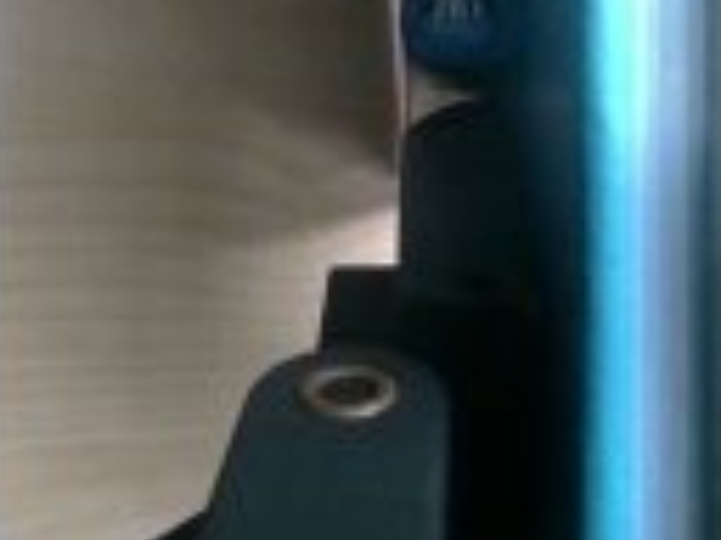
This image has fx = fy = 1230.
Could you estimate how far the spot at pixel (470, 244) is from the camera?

9.0 cm

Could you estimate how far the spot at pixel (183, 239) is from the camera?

35.5 cm

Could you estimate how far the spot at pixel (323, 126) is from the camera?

37.1 cm

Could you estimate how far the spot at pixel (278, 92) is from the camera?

36.5 cm

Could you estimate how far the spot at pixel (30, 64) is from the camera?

33.9 cm

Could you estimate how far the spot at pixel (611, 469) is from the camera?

7.0 cm

